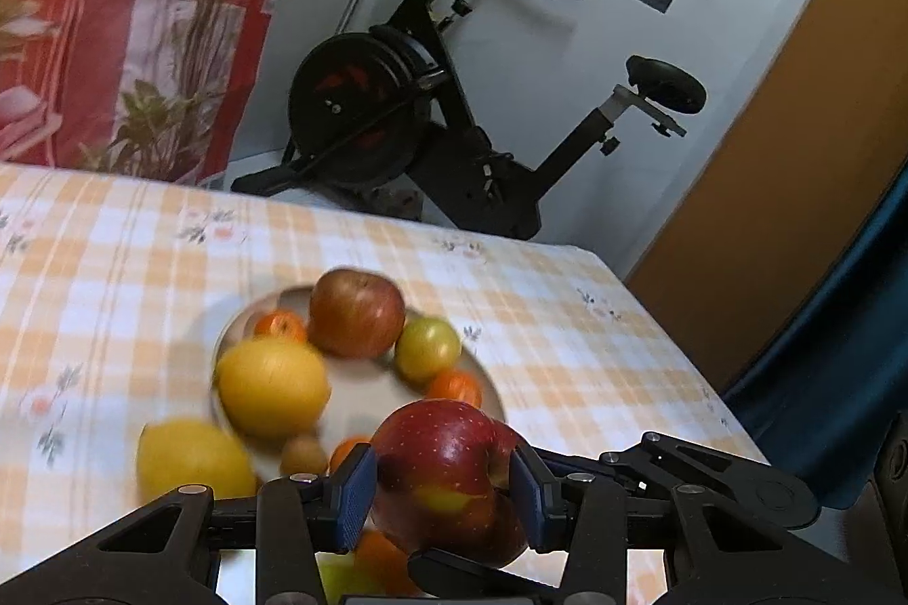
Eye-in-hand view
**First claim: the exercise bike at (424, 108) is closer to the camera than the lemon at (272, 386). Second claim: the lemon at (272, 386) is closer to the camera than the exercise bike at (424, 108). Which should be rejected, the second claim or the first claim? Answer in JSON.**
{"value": "the first claim"}

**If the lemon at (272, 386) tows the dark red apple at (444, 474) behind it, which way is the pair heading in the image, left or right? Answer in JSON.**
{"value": "left"}

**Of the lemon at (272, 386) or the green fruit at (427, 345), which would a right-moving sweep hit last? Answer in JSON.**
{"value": "the green fruit"}

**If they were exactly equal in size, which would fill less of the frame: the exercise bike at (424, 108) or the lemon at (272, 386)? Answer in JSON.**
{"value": "the exercise bike"}

